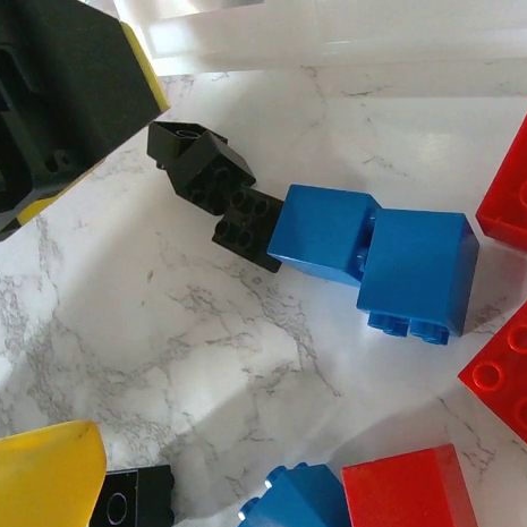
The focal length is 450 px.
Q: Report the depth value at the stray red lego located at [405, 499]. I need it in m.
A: 0.134 metres
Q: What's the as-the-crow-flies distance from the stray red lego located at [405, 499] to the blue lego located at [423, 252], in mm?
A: 78 millimetres
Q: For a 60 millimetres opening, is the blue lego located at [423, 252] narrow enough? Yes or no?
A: Yes
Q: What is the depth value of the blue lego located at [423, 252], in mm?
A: 152 millimetres
